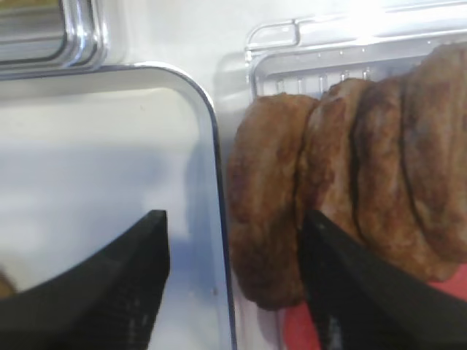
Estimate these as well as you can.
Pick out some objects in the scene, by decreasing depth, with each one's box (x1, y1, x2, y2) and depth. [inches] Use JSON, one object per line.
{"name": "clear plastic tray", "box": [0, 63, 235, 350], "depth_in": 7.6}
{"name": "red plastic object", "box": [283, 264, 467, 350], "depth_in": 7.2}
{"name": "clear plastic tray", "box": [234, 1, 467, 350], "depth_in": 7.1}
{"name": "clear plastic container", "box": [0, 0, 125, 77], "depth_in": 4.4}

